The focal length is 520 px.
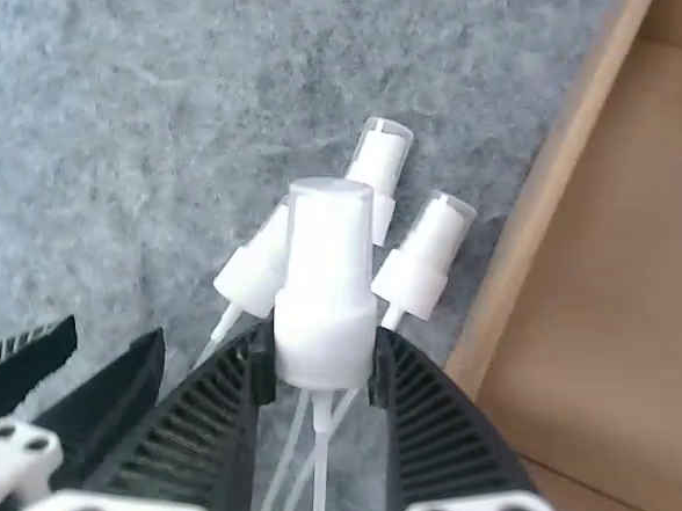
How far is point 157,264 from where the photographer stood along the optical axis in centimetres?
22.0

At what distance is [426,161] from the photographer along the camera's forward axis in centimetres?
20.0

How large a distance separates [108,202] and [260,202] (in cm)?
6.8

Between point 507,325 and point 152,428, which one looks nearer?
point 152,428

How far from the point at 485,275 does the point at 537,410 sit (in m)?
0.057

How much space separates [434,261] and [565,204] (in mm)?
55

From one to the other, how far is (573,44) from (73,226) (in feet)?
0.705

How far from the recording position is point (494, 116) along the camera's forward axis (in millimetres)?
197

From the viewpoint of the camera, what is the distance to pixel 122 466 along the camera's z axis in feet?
0.282

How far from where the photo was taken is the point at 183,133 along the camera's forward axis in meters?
0.221

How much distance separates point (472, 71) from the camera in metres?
0.200

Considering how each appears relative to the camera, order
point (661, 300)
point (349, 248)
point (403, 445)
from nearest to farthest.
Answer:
point (403, 445) < point (349, 248) < point (661, 300)

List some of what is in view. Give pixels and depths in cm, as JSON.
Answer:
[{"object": "nubby grey carpet", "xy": [149, 95], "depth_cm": 22.5}, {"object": "cardboard box", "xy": [553, 188], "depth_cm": 13.0}]

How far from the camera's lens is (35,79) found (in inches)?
9.39

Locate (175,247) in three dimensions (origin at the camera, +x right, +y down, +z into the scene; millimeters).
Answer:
(-68, -3, 219)

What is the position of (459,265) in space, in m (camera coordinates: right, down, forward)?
(0.045, 0.004, 0.195)

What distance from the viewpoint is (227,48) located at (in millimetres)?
220

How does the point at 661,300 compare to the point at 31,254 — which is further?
the point at 31,254
